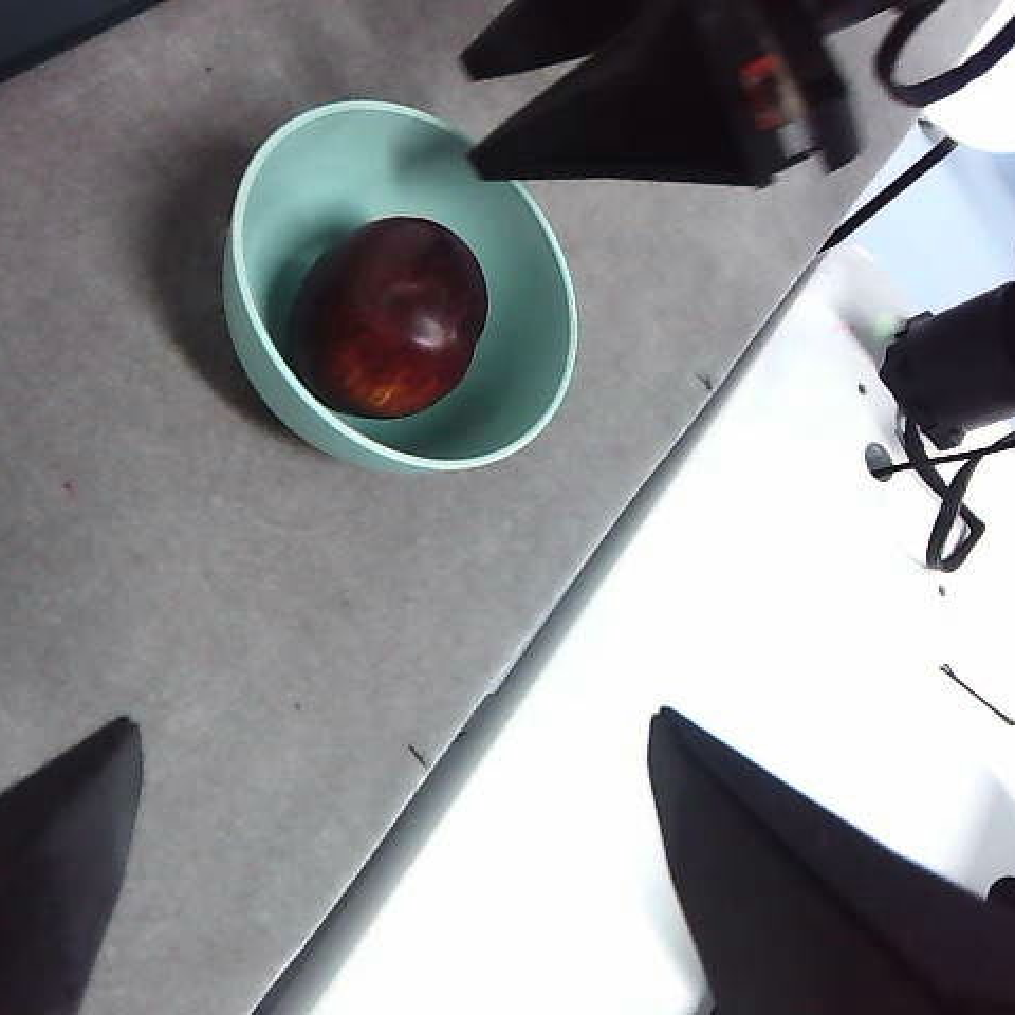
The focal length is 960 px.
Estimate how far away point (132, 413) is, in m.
0.30
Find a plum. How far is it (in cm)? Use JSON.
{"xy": [392, 320], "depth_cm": 28.9}
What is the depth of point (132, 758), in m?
0.12
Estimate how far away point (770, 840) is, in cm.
8.8
